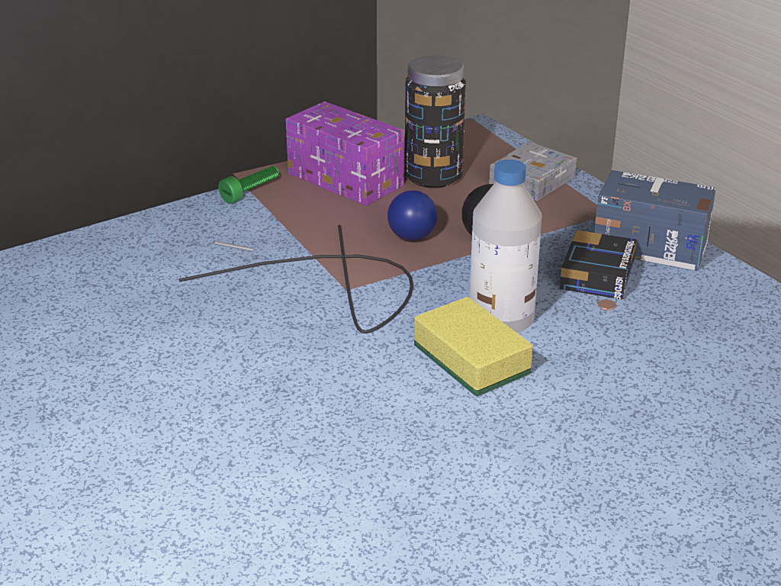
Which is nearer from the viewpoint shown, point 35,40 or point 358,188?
point 358,188

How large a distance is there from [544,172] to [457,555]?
0.629 metres

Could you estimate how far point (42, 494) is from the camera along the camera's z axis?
3.364 ft

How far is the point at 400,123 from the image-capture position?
3.482 meters

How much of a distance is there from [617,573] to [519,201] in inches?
14.82

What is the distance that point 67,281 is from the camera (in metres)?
1.310

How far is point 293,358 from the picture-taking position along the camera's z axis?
1.192 meters

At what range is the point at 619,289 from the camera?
1275 millimetres

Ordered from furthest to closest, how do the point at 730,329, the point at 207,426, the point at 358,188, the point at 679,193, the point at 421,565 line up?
the point at 358,188, the point at 679,193, the point at 730,329, the point at 207,426, the point at 421,565

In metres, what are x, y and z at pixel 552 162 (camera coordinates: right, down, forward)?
(0.197, -0.158, 1.490)

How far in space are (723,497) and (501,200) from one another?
34.2 cm

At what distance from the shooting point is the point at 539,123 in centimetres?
347.8

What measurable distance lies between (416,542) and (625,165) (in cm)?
103.6

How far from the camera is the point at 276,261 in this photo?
4.396 ft

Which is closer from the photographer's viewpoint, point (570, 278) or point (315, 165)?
point (570, 278)

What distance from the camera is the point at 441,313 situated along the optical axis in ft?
3.920

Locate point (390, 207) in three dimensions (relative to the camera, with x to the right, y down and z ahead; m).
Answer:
(0.000, -0.095, 1.363)

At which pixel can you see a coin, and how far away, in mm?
(606,304), 1269 mm
